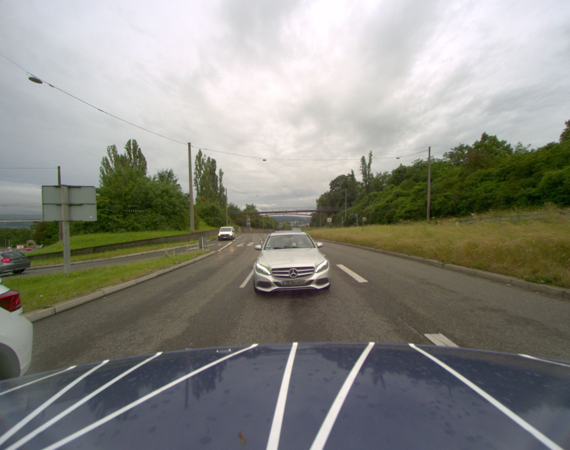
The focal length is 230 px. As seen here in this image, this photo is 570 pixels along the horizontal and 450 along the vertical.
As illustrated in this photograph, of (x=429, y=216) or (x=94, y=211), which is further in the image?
(x=429, y=216)

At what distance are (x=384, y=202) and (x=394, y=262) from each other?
44192 millimetres

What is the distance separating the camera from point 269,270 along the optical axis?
495 centimetres

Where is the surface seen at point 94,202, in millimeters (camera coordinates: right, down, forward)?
(-8078, -937, 10082)

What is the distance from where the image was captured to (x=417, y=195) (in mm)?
38966

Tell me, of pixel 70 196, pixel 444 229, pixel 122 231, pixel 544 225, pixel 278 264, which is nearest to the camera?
pixel 278 264

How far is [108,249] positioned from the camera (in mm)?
19955

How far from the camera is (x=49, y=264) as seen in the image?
17.1m

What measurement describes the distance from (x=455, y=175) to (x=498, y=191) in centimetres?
1639

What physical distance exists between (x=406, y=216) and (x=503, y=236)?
34.5 meters

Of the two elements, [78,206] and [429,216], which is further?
[429,216]

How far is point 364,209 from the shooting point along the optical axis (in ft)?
189

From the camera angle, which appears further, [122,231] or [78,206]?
[122,231]

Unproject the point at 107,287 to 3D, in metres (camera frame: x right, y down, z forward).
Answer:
(-5.06, 1.80, 6.74)

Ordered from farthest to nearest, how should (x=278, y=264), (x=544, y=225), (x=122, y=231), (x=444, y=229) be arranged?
(x=122, y=231)
(x=444, y=229)
(x=544, y=225)
(x=278, y=264)

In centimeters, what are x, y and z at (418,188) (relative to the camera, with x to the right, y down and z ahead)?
(2381, -640, 3901)

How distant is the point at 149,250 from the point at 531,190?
35948 millimetres

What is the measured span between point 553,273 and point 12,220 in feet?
279

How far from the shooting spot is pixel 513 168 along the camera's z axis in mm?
24858

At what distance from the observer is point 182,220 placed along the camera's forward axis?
3217 centimetres

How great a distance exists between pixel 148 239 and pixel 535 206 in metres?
36.4

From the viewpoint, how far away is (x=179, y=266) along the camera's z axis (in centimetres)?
1016

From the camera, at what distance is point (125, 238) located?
73.1ft
